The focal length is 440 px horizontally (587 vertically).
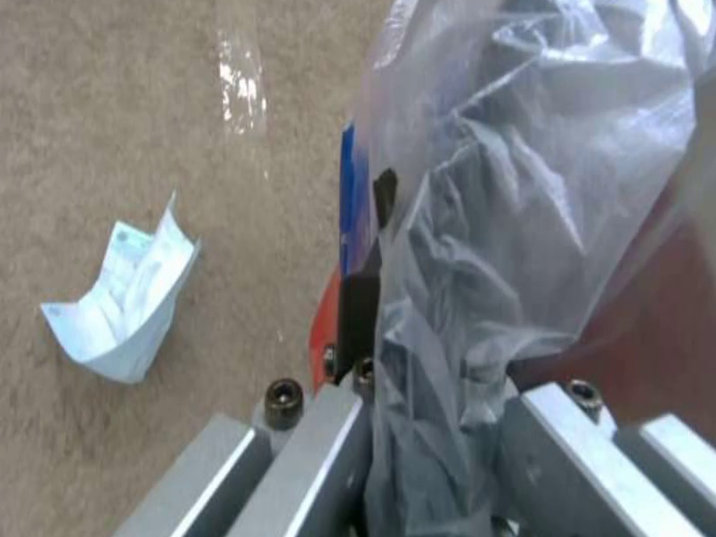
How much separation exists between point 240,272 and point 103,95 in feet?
0.569

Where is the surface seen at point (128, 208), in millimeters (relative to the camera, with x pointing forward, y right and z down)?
(370, -196, -38)

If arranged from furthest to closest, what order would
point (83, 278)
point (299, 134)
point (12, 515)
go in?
point (299, 134)
point (83, 278)
point (12, 515)

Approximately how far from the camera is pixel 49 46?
38.6 cm

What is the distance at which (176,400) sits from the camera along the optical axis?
1.125 ft

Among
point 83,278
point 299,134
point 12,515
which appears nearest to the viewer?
point 12,515

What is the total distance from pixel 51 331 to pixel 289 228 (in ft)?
0.653

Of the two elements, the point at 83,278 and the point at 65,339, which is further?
the point at 83,278

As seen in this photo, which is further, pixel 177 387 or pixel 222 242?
pixel 222 242

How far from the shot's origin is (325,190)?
0.435 meters

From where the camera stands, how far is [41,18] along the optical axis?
39.1 cm

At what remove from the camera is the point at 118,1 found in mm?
419

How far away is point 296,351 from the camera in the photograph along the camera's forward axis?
38.3 centimetres

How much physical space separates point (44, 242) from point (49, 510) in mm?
152

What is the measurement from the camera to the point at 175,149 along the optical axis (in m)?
0.397

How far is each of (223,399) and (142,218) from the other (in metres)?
0.136

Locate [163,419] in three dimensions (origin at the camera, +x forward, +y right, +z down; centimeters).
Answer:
(33.7, -15.1, 8.7)

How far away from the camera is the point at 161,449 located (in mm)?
330

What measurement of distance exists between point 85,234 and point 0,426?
119 mm

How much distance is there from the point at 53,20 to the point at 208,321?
25.6cm

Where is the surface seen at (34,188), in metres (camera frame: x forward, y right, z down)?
(0.351, -0.263, -0.049)

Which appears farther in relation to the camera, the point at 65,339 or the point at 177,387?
the point at 177,387

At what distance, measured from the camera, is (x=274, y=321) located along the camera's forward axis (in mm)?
384
